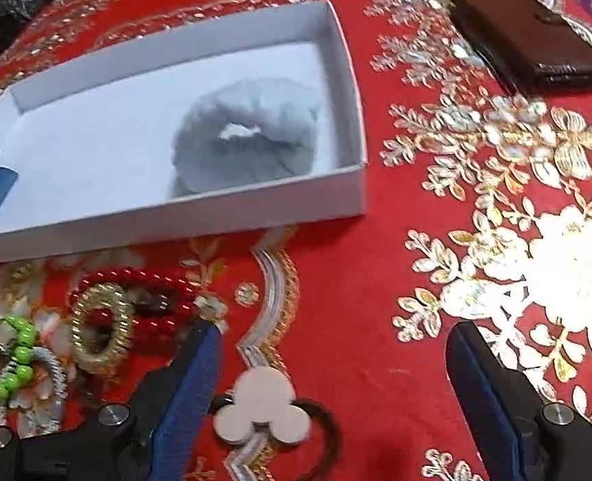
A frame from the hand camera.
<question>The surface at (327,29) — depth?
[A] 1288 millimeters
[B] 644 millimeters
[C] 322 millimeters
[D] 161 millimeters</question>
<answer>[C] 322 millimeters</answer>
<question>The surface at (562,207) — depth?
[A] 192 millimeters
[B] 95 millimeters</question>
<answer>[A] 192 millimeters</answer>
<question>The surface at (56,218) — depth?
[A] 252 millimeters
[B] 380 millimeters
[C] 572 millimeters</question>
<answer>[A] 252 millimeters</answer>
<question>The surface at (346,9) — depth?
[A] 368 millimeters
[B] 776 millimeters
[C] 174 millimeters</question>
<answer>[A] 368 millimeters</answer>
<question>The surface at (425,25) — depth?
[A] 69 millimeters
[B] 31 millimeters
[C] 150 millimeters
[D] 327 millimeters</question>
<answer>[D] 327 millimeters</answer>
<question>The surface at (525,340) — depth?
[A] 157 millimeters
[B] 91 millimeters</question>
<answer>[A] 157 millimeters</answer>
